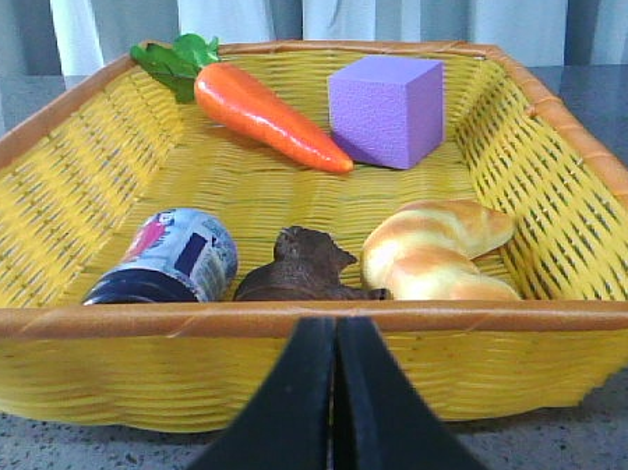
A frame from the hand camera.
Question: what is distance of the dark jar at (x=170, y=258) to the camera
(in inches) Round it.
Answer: 11in.

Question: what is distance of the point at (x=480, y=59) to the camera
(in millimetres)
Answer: 526mm.

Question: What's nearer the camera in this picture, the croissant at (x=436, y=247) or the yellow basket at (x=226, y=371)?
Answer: The yellow basket.

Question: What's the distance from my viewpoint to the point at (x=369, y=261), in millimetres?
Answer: 313mm.

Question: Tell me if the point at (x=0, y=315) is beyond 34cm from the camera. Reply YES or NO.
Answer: NO.

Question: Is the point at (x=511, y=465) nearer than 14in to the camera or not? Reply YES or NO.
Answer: YES.

